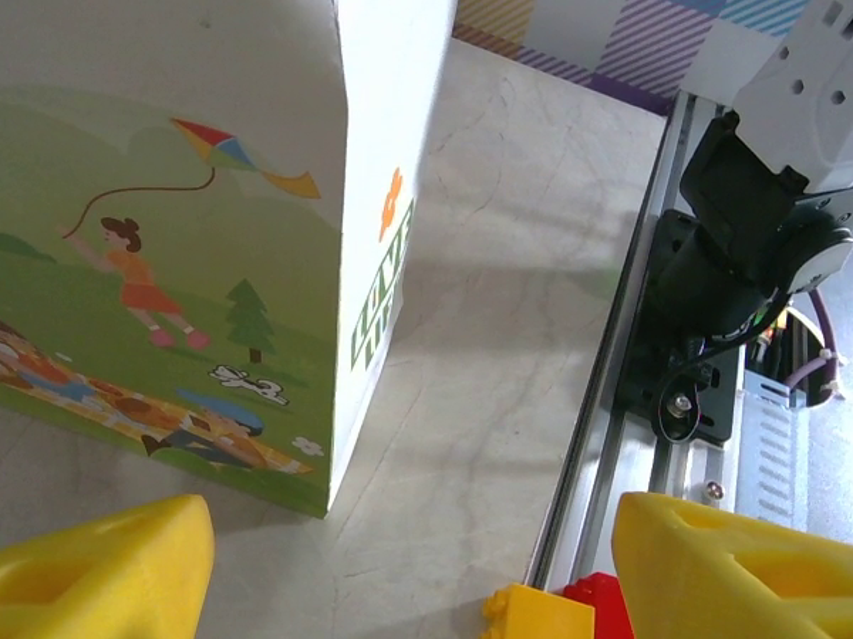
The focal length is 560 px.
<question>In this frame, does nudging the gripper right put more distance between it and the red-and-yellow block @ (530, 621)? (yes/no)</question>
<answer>No.</answer>
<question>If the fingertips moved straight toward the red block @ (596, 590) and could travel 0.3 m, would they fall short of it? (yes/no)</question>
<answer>No.</answer>
